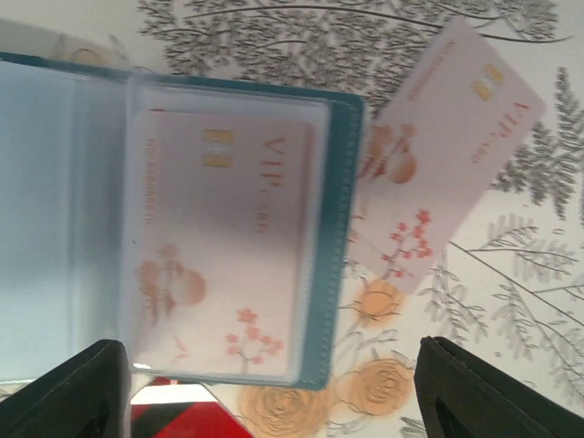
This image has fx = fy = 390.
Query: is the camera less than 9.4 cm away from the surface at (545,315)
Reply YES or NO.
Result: NO
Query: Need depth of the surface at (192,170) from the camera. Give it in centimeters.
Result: I'd say 13 cm.
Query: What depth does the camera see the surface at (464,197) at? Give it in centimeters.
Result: The surface at (464,197) sits about 16 cm away.
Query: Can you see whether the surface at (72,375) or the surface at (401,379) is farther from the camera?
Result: The surface at (401,379), it's more distant.
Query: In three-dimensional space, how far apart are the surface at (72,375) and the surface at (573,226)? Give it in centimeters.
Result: 20 cm
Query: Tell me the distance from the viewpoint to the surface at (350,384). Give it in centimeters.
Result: Roughly 16 cm.
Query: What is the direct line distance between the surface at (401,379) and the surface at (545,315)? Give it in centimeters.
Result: Looks like 7 cm.
